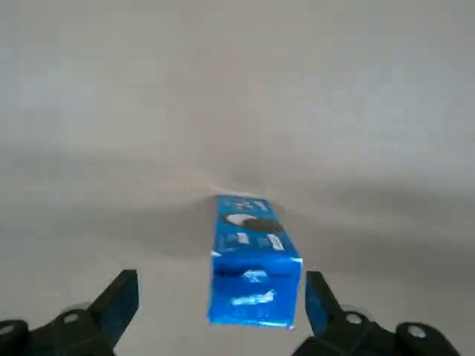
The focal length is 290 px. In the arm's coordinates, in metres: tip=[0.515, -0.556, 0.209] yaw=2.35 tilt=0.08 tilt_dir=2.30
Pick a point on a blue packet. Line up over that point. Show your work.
Blue packet: pixel (256, 261)
Where the gripper would land: (223, 252)
Error right in the picture ~ 0.021 m
Error up in the picture ~ -0.002 m
Picture right, in the arm's axes = (cos(yaw), sin(yaw)) = (cos(2.35), sin(2.35)) = (-0.703, 0.711)
Picture up, in the arm's axes = (-sin(yaw), cos(yaw)) = (-0.711, -0.703)
Move = error right * picture right + error up * picture up = 0.021 * (-0.703, 0.711) + (-0.002) * (-0.711, -0.703) = (-0.013, 0.016) m
Target = tip + move = (0.515, -0.556) + (-0.013, 0.016) = (0.502, -0.540) m
Distance to move = sqrt((-0.013)**2 + 0.016**2) = 0.021 m
Lined up before the move (within 0.02 m)? 0.021 >= 0.02, so no
